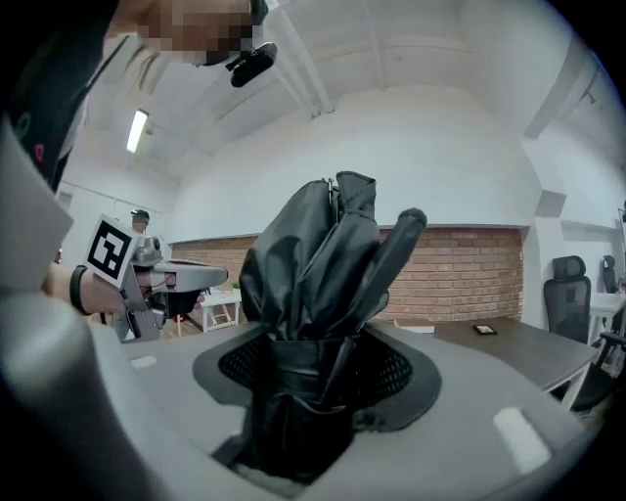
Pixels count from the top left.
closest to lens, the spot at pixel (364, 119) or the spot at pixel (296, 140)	the spot at pixel (364, 119)
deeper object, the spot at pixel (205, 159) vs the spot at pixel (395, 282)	the spot at pixel (205, 159)
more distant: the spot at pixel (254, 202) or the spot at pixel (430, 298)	the spot at pixel (254, 202)
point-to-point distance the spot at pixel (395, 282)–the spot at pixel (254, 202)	4.7 feet
